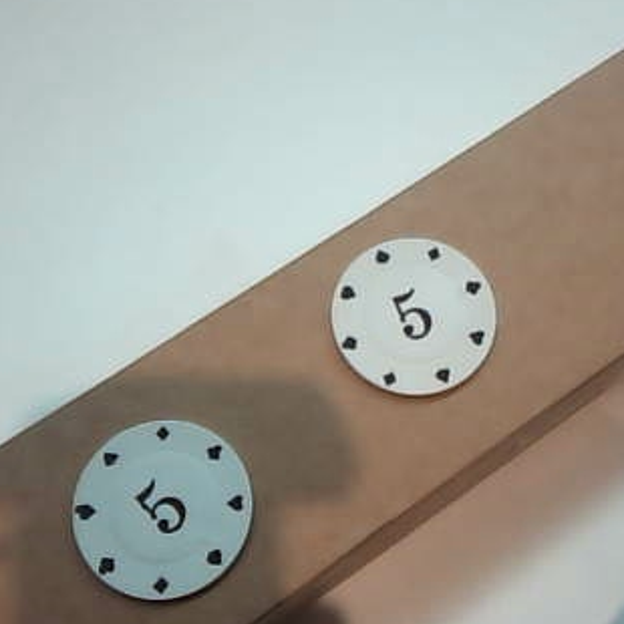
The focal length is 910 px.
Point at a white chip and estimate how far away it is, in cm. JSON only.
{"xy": [164, 492], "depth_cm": 19.9}
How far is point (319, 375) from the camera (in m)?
0.210
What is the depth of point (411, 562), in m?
0.263
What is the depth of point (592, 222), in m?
0.222
